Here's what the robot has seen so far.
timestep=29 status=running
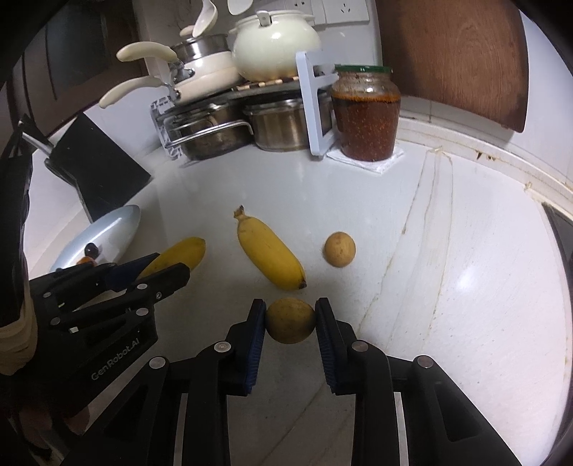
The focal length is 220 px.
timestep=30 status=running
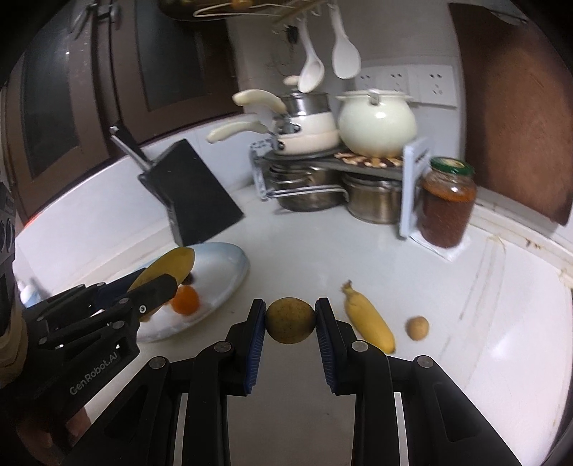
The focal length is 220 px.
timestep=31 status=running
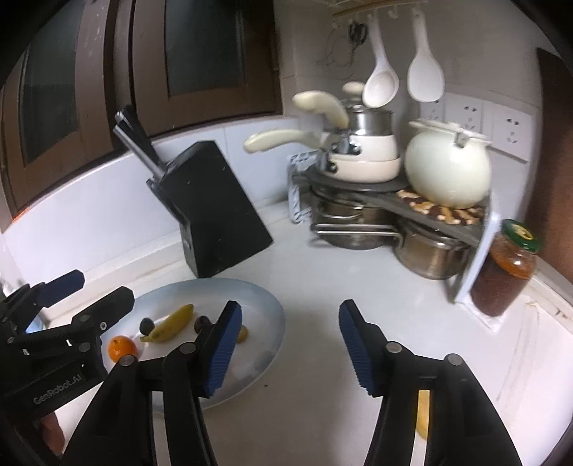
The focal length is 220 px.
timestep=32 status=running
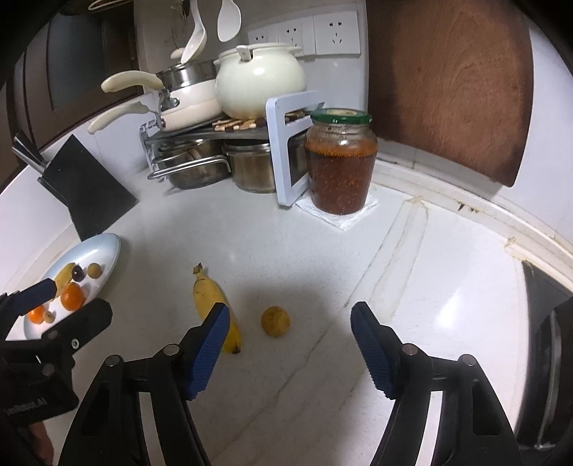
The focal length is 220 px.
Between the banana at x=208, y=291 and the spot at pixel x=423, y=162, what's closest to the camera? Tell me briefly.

Closer: the banana at x=208, y=291

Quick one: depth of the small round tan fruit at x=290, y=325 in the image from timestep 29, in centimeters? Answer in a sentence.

I'd estimate 10.4 centimeters.

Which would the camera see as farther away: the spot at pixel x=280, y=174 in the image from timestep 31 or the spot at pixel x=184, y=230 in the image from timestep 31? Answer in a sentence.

That's the spot at pixel x=280, y=174 in the image from timestep 31.

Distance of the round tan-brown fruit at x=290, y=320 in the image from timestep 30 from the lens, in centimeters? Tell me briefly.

Estimated at 10.5 centimeters.

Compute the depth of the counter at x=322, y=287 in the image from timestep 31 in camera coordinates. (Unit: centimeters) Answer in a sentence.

I'd estimate 35.4 centimeters.

